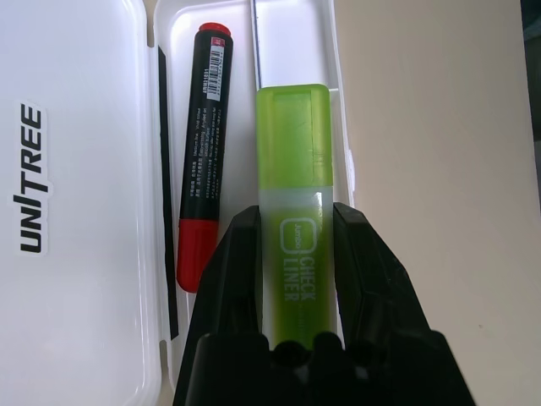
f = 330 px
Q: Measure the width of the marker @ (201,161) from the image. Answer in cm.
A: 1.8 centimetres
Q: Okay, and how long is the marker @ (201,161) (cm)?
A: 12.4 centimetres
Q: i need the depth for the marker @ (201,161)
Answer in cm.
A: 14.9 centimetres
